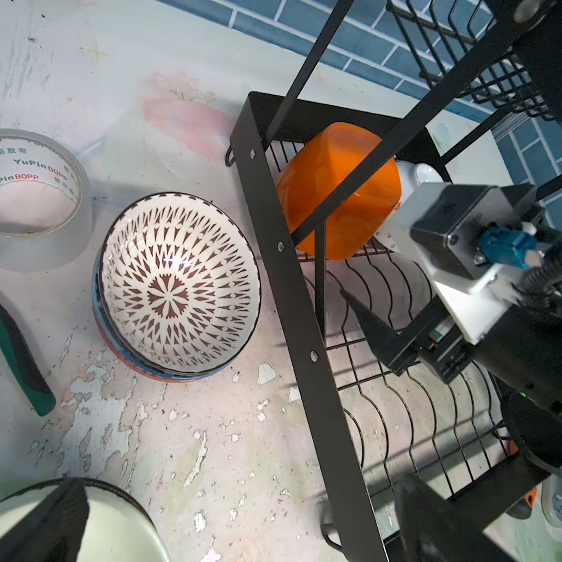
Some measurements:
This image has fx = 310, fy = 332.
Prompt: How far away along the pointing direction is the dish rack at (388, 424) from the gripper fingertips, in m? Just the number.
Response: 0.188

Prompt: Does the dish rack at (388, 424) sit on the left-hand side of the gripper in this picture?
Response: no

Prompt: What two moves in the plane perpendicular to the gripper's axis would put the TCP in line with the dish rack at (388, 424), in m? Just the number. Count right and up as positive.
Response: (0.166, -0.171)

